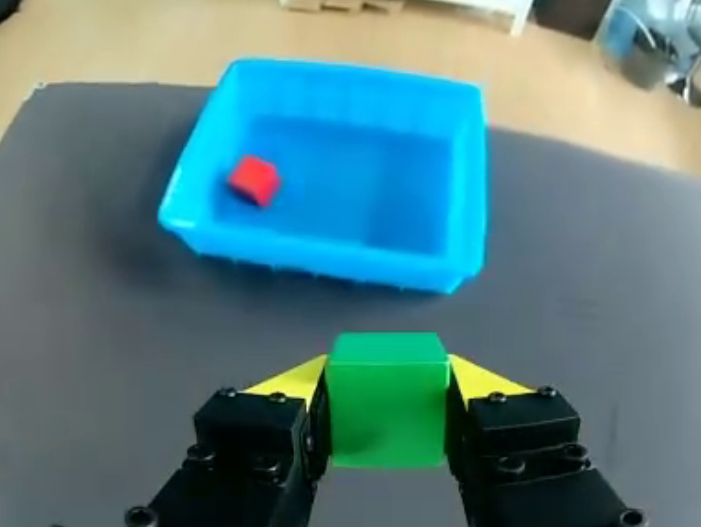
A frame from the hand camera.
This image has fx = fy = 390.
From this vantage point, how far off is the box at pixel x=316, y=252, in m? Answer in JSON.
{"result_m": 0.249}
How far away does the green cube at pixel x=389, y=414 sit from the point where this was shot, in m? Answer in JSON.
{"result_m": 0.100}
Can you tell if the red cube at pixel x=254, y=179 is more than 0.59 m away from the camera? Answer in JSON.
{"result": false}
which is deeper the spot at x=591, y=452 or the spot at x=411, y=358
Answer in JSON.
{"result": "spot at x=591, y=452"}
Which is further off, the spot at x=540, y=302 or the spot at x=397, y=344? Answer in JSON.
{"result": "spot at x=540, y=302"}
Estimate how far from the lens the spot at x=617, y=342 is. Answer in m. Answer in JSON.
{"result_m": 0.280}
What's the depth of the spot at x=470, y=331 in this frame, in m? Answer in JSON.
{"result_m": 0.292}
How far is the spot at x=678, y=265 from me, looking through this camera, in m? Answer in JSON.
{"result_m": 0.300}
